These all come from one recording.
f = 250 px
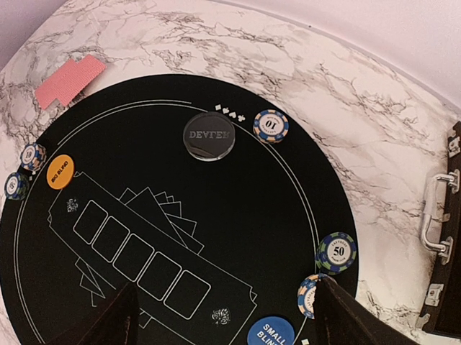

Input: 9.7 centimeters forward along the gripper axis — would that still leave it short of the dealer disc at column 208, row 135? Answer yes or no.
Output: yes
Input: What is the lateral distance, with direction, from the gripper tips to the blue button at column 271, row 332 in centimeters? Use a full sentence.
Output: The sideways correction needed to align the end effector with the blue button at column 271, row 332 is 5 centimeters right.
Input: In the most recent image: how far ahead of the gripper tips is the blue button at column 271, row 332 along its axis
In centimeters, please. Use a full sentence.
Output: Counting only the direction the gripper points, the blue button at column 271, row 332 is ahead of the jaw tips by 6 centimeters.
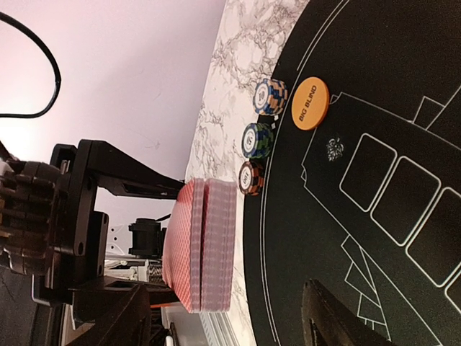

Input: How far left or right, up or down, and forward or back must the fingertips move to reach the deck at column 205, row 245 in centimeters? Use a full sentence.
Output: Your fingertips get to the deck at column 205, row 245 if you move the hand 1 centimeter left, 1 centimeter up and 2 centimeters forward.
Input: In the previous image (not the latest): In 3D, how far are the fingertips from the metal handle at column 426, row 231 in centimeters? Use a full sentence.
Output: Distance from the claw tips to the metal handle at column 426, row 231 is estimated at 28 centimeters.
